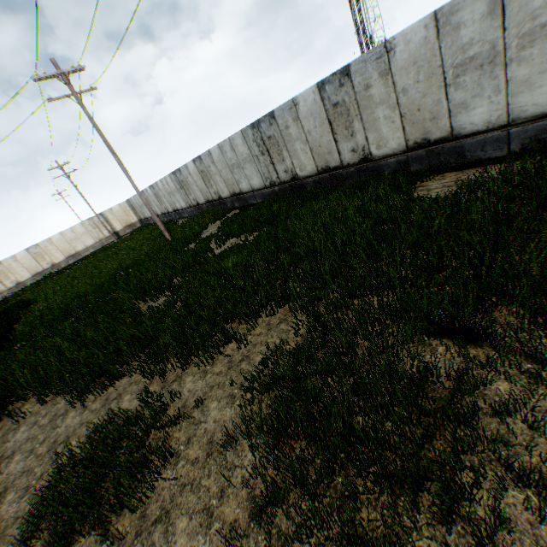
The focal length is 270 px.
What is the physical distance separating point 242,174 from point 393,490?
1484 cm

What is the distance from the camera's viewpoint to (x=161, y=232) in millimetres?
21578

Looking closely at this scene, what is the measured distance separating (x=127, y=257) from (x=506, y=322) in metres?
17.9

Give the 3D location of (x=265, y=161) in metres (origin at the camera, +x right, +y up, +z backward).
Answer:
(-0.39, 5.36, -13.13)

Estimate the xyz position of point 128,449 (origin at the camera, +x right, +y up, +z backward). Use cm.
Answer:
(-205, -249, -388)

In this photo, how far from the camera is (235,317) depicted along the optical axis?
5.98m

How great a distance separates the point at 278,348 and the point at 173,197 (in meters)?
22.4

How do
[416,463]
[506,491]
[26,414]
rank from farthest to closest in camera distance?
[26,414] → [416,463] → [506,491]

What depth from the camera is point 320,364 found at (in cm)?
387

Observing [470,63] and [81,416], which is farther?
[470,63]

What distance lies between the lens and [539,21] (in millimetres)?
5387

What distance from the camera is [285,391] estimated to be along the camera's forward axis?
3504 millimetres

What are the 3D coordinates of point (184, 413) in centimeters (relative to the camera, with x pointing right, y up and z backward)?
(-132, -206, -403)

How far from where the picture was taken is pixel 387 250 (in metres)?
5.00

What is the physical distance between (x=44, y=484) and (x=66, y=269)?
3210cm

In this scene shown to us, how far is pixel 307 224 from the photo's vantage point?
27.8 ft

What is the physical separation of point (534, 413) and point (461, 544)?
1.37 meters

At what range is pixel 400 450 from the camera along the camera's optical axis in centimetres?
249

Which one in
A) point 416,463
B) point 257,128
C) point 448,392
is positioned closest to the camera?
point 416,463

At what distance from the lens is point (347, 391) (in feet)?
10.3

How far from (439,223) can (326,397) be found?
3858mm

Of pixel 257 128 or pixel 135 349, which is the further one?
pixel 257 128

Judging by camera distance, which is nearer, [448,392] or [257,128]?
[448,392]
